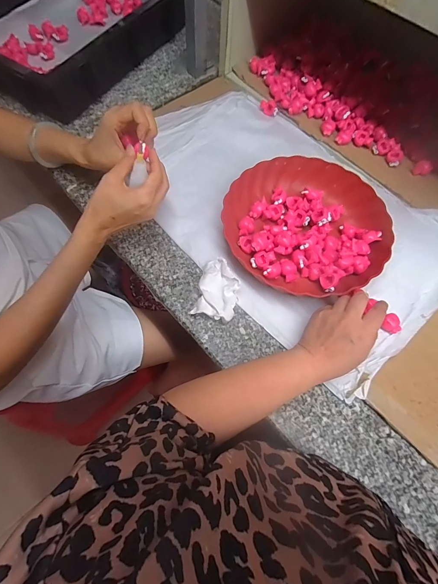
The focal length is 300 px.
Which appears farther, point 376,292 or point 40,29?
point 40,29

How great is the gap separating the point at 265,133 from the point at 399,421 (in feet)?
1.73

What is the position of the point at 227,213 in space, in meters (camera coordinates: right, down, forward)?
(0.013, -0.121, 0.461)

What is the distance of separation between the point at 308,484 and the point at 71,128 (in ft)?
2.15

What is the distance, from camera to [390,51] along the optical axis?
1.981 ft

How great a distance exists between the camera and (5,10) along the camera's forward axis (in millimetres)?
607

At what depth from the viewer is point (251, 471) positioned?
0.715 feet

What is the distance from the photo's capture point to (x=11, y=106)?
56.9cm

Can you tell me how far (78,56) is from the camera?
0.49 m

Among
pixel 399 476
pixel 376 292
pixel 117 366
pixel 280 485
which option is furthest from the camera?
pixel 117 366

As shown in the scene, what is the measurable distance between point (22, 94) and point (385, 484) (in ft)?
2.73

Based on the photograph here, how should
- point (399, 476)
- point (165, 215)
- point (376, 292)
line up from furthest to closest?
point (165, 215), point (376, 292), point (399, 476)

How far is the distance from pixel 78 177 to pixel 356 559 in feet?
1.94

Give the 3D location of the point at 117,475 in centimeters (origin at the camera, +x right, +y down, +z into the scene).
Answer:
(-7.1, 12.8, 20.7)

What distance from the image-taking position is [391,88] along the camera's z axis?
63.8 cm

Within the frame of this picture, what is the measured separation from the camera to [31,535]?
17.9 centimetres

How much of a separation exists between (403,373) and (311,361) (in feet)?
0.47

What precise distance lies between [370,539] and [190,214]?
439 mm

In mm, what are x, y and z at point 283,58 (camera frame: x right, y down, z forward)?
(133, -484, 619)

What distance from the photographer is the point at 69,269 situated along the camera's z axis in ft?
1.27

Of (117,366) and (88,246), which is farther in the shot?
(117,366)

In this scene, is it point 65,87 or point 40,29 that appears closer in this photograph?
point 65,87

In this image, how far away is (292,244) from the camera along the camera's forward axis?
0.44 m
